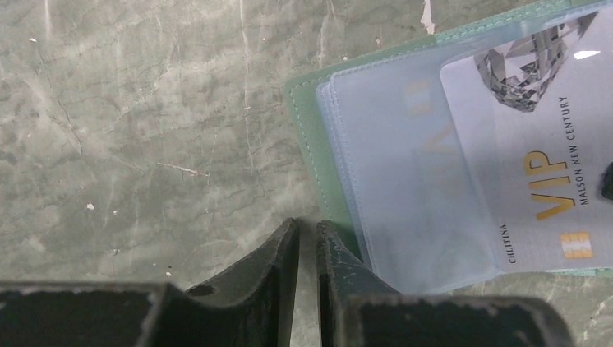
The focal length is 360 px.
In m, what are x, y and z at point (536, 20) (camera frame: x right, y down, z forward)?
(0.082, -0.054, 0.123)

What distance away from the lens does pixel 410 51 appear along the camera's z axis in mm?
131

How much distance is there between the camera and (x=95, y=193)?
0.511 feet

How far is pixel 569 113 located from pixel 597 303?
0.10 metres

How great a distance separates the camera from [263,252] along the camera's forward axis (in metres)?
0.10

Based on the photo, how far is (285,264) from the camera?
106mm

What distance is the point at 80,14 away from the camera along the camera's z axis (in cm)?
13.7

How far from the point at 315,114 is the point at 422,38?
0.05 m

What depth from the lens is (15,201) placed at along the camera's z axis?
6.29 inches

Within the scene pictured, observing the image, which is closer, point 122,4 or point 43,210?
point 122,4

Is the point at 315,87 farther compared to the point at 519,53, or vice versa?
the point at 315,87

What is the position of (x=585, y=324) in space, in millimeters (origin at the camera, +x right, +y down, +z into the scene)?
(129, 69, 154)

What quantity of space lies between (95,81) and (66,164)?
0.04 m

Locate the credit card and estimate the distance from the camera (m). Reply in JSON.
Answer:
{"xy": [549, 150], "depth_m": 0.109}

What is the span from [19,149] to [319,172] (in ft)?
0.41

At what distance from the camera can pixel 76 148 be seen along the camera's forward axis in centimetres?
15.1

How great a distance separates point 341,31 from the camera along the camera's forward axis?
13.1 cm

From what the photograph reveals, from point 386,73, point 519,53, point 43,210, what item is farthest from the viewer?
point 43,210
